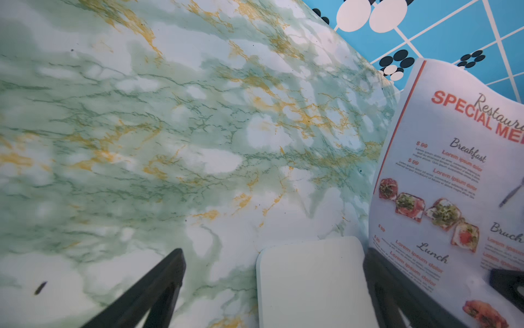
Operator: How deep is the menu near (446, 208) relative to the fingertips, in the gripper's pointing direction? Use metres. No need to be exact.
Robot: Approximately 0.07 m.
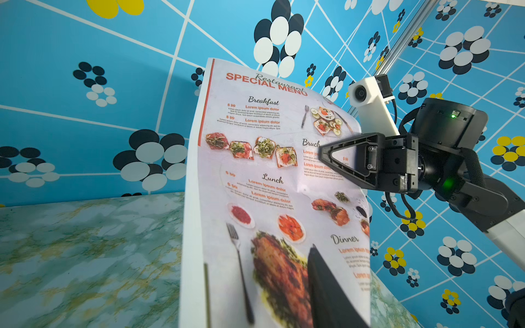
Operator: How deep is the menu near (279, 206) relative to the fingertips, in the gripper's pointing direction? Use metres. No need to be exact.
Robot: Approximately 0.06 m.
